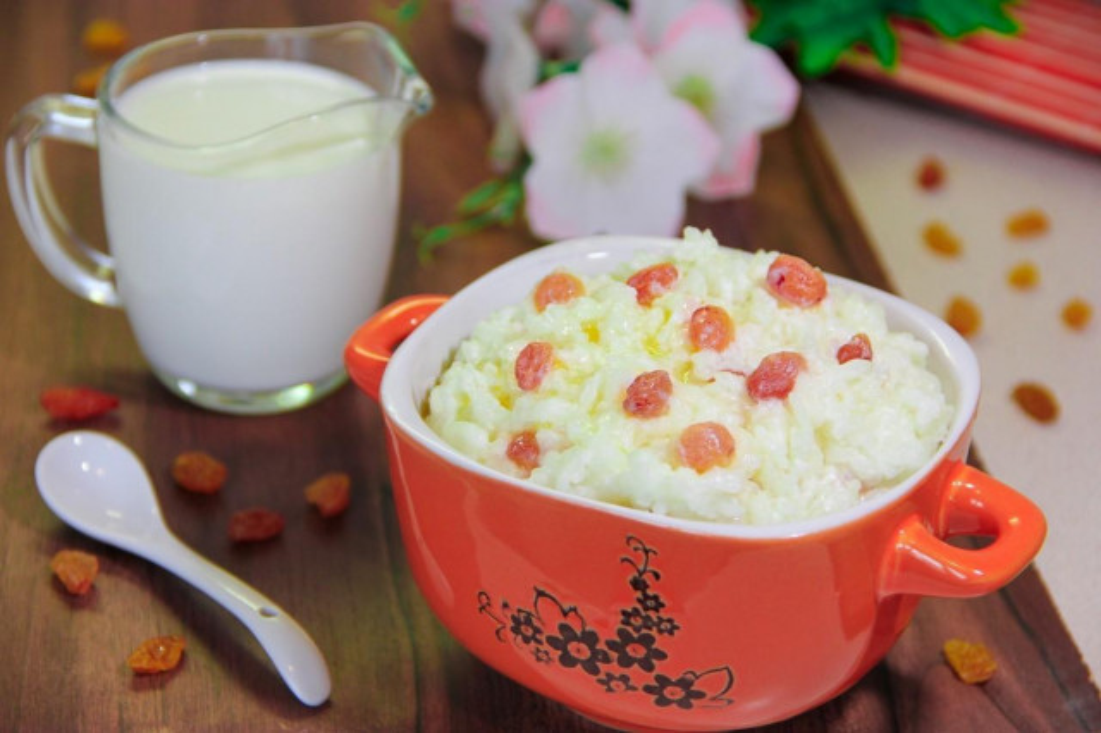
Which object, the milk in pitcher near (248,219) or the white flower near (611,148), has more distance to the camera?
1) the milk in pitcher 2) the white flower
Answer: 2) the white flower
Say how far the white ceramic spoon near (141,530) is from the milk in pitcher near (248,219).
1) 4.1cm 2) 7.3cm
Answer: 2) 7.3cm
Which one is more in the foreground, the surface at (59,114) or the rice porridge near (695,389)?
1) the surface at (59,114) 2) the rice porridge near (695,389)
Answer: 2) the rice porridge near (695,389)
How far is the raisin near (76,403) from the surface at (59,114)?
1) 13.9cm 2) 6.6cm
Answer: 2) 6.6cm
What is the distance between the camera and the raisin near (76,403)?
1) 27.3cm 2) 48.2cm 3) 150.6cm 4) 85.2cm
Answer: 2) 48.2cm
